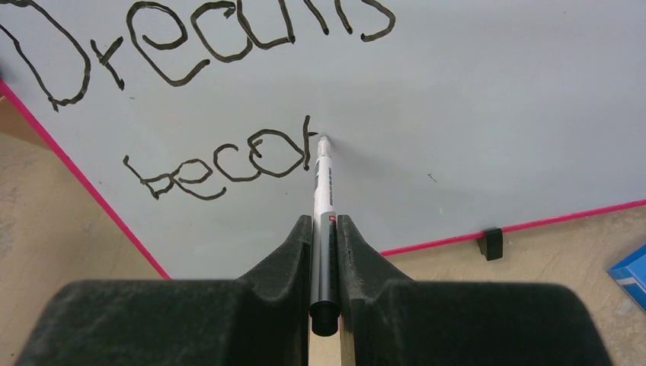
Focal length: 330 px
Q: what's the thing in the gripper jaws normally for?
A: Writing or drawing.
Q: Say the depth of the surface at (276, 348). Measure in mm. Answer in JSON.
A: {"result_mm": 56}
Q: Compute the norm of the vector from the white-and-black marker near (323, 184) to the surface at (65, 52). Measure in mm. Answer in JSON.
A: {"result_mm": 159}
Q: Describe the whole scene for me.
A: A black gripper holds a marker against a white board with a pink edge. Dark handwriting runs across the board in two lines, the lower one apparently unfinished. A tan surface shows beyond the board, with part of a blue object at the right.
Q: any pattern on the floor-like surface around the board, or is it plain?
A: It's tan with a faint, uneven mottling.
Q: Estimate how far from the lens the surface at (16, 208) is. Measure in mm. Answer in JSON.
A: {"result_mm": 389}
